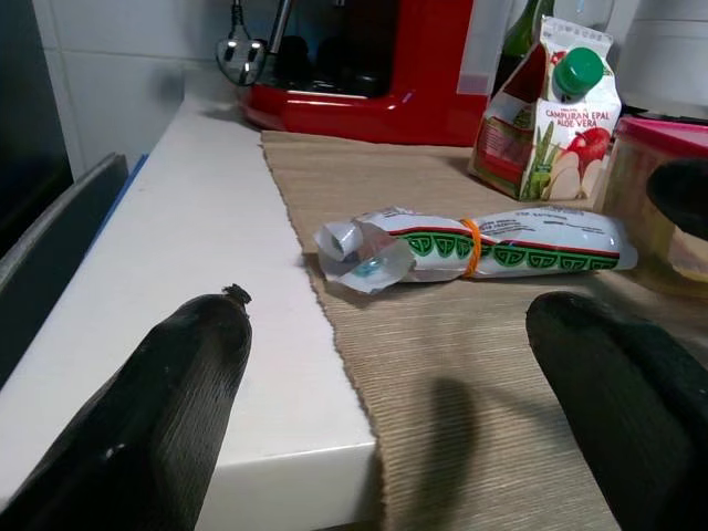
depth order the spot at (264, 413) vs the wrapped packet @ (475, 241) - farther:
The wrapped packet @ (475, 241).
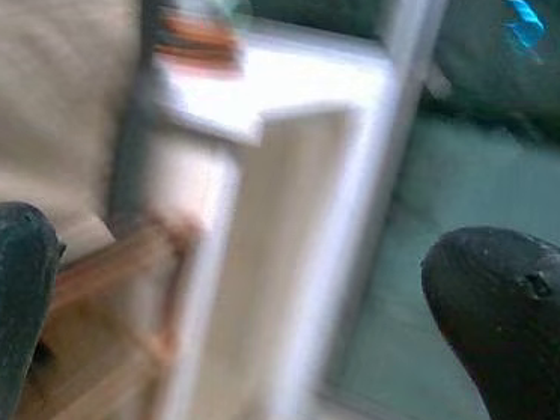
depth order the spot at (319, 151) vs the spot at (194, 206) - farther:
The spot at (319, 151).
